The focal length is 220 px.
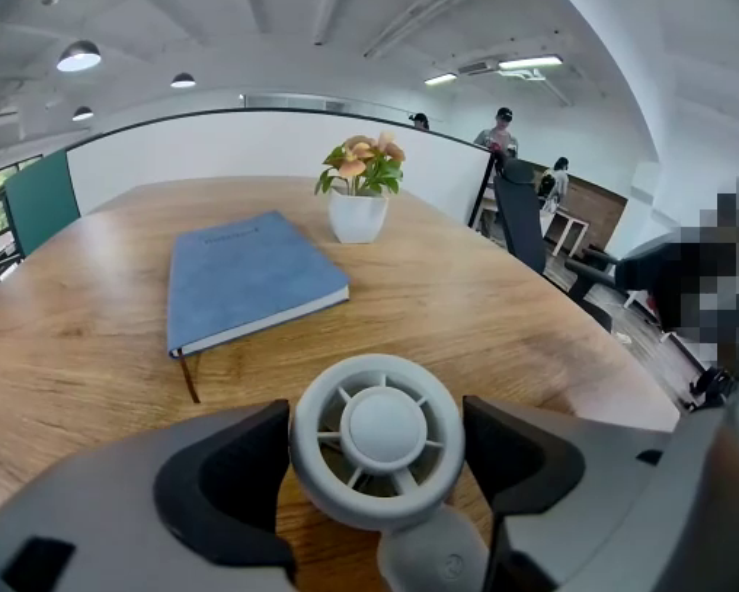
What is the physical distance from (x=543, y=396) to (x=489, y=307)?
113 millimetres

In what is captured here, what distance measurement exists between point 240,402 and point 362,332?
100mm

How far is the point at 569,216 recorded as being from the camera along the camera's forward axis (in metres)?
2.638

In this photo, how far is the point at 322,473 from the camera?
6.6 cm

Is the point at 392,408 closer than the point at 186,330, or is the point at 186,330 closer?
the point at 392,408

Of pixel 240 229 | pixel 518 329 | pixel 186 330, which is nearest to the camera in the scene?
pixel 186 330

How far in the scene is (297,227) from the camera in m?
0.325

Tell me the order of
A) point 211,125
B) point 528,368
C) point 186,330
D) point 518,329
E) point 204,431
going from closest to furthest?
point 204,431 → point 186,330 → point 528,368 → point 518,329 → point 211,125

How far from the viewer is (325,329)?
0.172m

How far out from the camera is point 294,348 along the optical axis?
0.152m

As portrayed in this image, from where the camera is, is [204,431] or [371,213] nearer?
[204,431]

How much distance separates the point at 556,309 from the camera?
254 millimetres

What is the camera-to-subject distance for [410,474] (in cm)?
7.0

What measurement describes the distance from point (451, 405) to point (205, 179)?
88.5 cm

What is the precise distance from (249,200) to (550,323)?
0.581 meters

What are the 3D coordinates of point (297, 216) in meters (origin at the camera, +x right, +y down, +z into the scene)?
(-0.129, -0.143, 0.369)

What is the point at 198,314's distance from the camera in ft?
0.488

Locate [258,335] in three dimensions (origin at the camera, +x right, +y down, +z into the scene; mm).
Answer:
(-84, 30, 155)

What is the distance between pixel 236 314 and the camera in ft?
0.510

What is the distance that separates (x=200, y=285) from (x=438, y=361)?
0.716ft

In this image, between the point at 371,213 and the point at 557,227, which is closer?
the point at 371,213

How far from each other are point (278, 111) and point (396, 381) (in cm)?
86.1

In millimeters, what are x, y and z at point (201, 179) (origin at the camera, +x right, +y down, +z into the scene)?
(-567, -387, 581)
